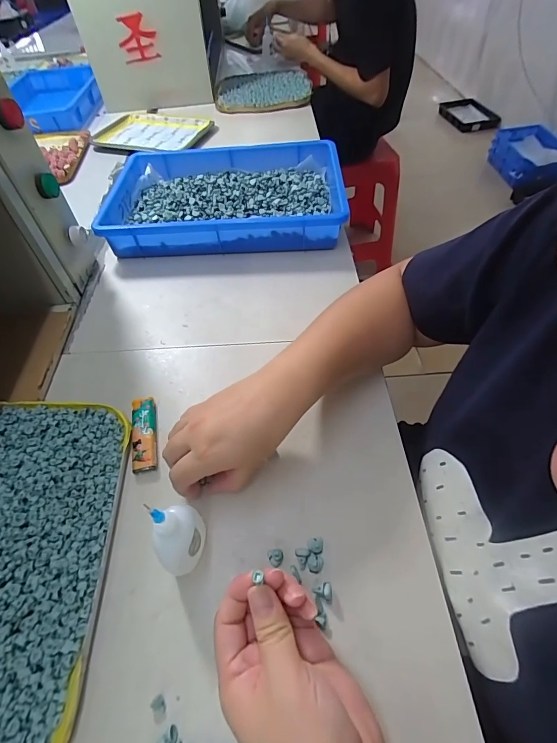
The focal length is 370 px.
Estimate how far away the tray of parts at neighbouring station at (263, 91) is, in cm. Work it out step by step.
Edges: (215, 98), (312, 87)
True span ~ 25.8 cm
Span in the image = sqrt((312 - 215)**2 + (98 - 87)**2) = 98 px
Distance from the camera = focal length * true span / span in the image = 370 * 25.8 / 98 = 97.4 cm
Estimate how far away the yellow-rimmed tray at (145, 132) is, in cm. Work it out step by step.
Edges: (96, 133), (209, 132)
True span ~ 26.3 cm
Span in the image = sqrt((209 - 96)**2 + (133 - 132)**2) = 113 px
Distance from the camera = focal length * true span / span in the image = 370 * 26.3 / 113 = 86.1 cm
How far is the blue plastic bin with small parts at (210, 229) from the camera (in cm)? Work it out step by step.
Edges: (92, 223), (349, 206)
True span ~ 42.1 cm
Span in the image = sqrt((349 - 92)**2 + (223 - 206)**2) = 258 px
Distance from the camera = focal length * true span / span in the image = 370 * 42.1 / 258 = 60.4 cm
